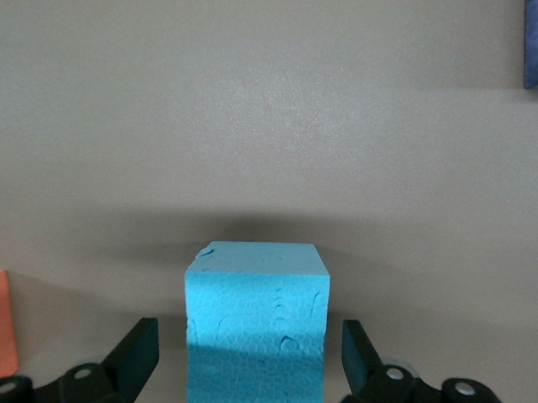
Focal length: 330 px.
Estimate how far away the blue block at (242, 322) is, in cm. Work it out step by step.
Actual span ≈ 5.5 cm
Edges: (187, 322), (325, 322)
Apparent span = 325 − 187 = 138 px
Distance = focal length × actual span / apparent span = 330 × 5.5 / 138 = 13.2 cm
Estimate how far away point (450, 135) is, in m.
0.184
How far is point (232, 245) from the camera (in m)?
0.177
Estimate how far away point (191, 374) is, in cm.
13.1
